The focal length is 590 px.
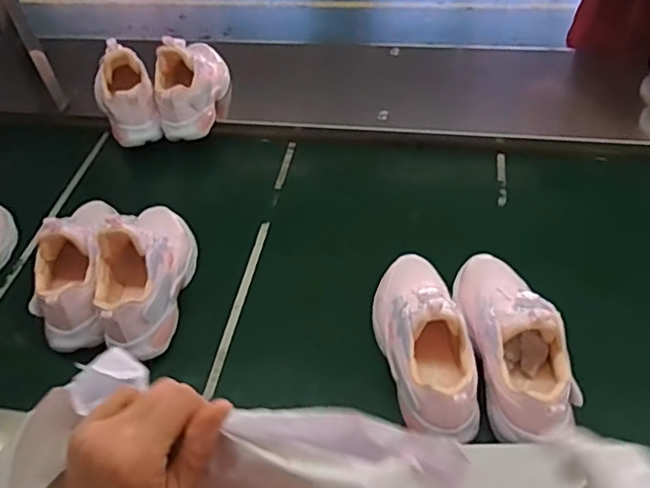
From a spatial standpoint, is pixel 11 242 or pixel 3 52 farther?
pixel 3 52

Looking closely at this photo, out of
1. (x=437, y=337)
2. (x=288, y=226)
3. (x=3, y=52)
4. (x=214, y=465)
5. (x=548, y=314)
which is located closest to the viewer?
(x=214, y=465)

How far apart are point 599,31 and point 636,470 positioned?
0.90 m

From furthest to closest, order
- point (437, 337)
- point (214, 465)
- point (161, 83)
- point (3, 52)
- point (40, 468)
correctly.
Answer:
point (3, 52) > point (161, 83) > point (437, 337) > point (40, 468) > point (214, 465)

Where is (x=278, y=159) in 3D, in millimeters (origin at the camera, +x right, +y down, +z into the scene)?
(-72, -131, 918)

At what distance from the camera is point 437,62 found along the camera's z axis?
123.1 centimetres

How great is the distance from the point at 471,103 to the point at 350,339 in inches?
29.76

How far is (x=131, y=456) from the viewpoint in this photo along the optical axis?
11.22 inches

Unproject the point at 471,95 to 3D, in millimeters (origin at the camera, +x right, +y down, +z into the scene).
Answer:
(307, -311, 1235)

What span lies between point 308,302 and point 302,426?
0.39m

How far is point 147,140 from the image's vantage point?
88.7 cm

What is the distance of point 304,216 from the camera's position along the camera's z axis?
2.654ft

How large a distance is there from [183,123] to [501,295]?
0.51 metres

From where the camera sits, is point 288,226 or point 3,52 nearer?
point 288,226

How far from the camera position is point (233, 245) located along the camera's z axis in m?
0.92

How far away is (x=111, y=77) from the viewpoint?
0.89 metres

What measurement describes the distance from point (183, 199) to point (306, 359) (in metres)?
0.41

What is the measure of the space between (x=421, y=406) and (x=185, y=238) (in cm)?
38.0

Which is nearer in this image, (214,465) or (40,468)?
(214,465)

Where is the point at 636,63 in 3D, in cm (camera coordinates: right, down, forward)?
(49.7, -28.7, 93.8)

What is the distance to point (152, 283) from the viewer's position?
0.65 metres

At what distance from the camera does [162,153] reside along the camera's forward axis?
37.25 inches

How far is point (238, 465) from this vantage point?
307mm
